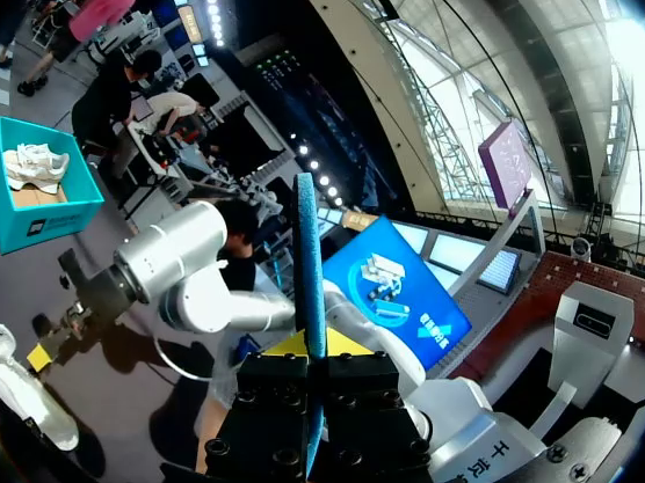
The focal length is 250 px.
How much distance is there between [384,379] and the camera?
0.239 feet

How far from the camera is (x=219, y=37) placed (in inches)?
176.41

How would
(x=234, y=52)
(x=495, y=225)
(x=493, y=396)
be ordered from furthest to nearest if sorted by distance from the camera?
(x=234, y=52), (x=495, y=225), (x=493, y=396)

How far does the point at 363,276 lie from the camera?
1.536m

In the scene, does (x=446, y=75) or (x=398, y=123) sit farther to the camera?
(x=398, y=123)

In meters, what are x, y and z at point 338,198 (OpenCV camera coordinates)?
(0.425, -1.162, 6.583)

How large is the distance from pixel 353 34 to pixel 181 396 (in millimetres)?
6614

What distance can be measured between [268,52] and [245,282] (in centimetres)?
656.5

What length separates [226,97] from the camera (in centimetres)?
531.9

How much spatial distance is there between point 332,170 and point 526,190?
5.085 metres

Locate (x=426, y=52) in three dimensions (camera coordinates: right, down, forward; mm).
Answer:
(2447, -4403, 4089)

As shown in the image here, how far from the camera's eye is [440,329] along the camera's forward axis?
1.450 m

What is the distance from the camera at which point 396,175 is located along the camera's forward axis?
6490 mm

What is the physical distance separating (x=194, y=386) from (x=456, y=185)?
6231mm

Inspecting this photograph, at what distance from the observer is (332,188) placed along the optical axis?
6.492 m

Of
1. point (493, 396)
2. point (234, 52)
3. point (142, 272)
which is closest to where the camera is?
point (142, 272)

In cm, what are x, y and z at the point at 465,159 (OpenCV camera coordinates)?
(326.6, -185.3, 467.8)

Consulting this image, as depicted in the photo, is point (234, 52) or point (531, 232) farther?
point (234, 52)

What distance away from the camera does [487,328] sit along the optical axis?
77.43 inches

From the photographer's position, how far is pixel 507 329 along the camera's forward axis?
5.846 ft

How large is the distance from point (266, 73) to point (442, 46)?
446.6cm

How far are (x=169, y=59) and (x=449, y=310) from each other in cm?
791.9

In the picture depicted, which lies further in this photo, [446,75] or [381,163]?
[381,163]
